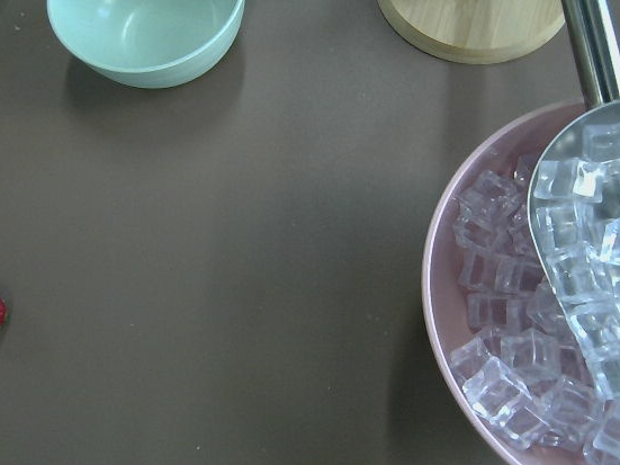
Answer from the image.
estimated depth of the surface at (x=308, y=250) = 13.7 in
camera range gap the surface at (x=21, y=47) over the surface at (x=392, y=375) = 3.1 in
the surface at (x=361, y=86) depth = 15.0 in
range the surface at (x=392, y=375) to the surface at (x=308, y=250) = 3.8 in
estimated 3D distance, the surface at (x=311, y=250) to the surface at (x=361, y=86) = 5.1 in
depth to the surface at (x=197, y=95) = 15.2 in
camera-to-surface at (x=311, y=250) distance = 13.7 in
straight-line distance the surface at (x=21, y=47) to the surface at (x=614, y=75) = 16.0 in
